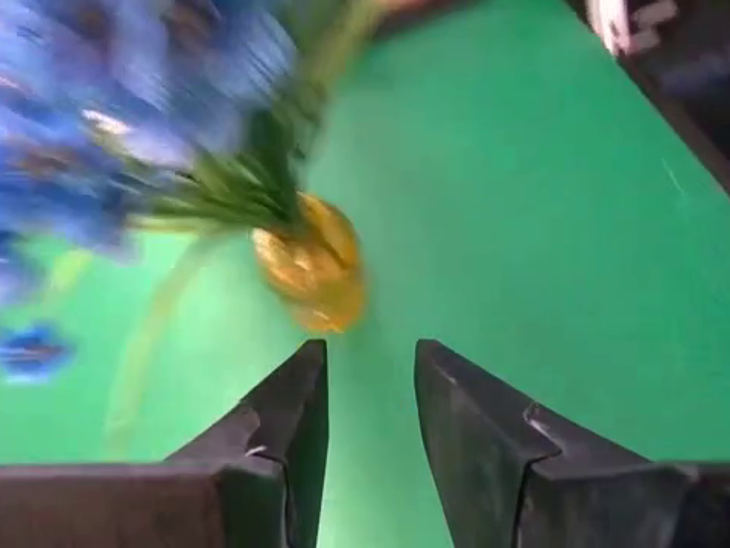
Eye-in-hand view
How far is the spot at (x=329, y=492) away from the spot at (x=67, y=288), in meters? 0.263 meters
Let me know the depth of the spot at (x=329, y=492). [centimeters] 32.3 centimeters
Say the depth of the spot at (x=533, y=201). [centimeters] 39.6 centimeters
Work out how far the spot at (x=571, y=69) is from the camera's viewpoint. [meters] 0.442 meters
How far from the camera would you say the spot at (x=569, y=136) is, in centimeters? 41.6 centimeters
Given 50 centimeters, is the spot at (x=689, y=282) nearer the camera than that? Yes
